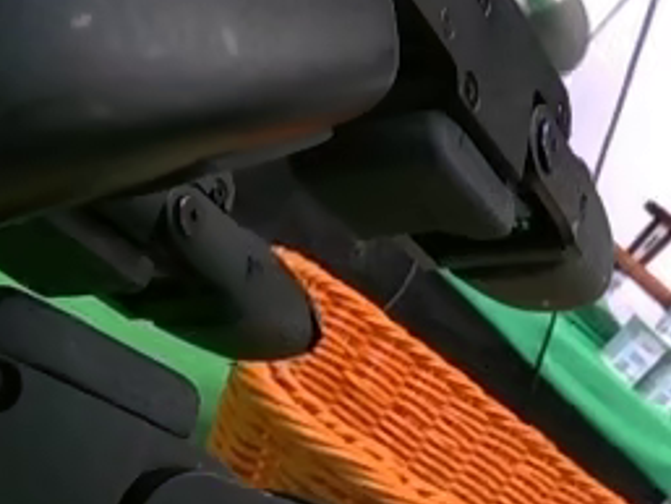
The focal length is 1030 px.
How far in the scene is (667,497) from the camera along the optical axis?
3.365 ft

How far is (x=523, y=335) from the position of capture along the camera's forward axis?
3.231ft

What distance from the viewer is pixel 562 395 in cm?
99.7

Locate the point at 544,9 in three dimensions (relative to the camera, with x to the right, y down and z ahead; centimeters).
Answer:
(31.5, -36.1, 156.1)

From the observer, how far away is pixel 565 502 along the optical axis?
0.50 meters

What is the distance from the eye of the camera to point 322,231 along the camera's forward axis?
95.8cm

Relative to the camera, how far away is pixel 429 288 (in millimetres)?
970

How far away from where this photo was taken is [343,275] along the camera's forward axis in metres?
0.97

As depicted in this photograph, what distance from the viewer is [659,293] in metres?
1.08

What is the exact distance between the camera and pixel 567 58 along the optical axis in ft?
5.26
